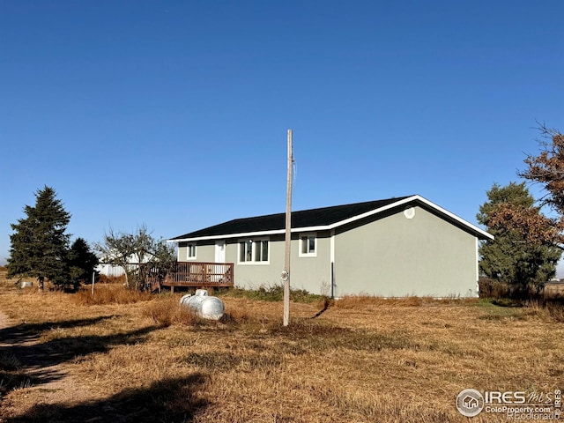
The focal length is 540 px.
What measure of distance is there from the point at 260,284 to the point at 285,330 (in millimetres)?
13757

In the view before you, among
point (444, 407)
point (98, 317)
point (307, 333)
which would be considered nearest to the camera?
point (444, 407)

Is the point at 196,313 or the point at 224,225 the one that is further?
the point at 224,225

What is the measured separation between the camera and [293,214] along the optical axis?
3012cm

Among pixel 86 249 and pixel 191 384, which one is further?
pixel 86 249

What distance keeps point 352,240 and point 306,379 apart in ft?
50.5

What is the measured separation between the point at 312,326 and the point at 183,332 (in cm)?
312

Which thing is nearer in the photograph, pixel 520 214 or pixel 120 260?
pixel 520 214

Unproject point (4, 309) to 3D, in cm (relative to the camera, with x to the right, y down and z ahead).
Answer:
(-919, 326, 1775)

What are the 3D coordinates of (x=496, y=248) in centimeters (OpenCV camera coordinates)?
(1393, 243, 3475)

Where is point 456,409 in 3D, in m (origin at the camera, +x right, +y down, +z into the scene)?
(1.97, 2.22, 6.02)

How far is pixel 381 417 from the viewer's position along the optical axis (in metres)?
5.66

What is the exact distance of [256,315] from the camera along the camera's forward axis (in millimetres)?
15758

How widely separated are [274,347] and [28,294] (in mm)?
17821

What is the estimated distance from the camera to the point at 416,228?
78.9 feet

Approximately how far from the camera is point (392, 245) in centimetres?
2342

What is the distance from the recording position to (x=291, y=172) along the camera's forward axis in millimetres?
13398

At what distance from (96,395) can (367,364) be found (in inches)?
160

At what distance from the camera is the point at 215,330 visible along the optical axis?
487 inches

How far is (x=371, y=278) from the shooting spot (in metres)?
22.8

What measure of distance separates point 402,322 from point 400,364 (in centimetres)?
621

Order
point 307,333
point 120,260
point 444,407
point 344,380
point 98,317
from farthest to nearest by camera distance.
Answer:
1. point 120,260
2. point 98,317
3. point 307,333
4. point 344,380
5. point 444,407

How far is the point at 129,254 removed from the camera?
2575 cm
